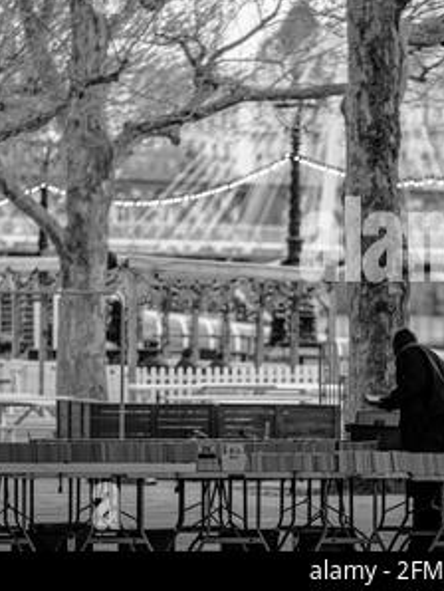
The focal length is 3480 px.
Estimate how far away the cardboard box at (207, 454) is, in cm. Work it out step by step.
Edges: (208, 441), (208, 471)
True size ~ 21.3 cm
Size in the image = 471 - 441 = 30 px
Depth = focal length * true size / size in the image = 3480 * 21.3 / 30 = 2470.8 cm
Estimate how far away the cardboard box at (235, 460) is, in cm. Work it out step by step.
Edges: (234, 443), (234, 474)
True size ~ 21.6 cm
Size in the image = 474 - 443 = 31 px
Depth = focal length * true size / size in the image = 3480 * 21.6 / 31 = 2424.8 cm
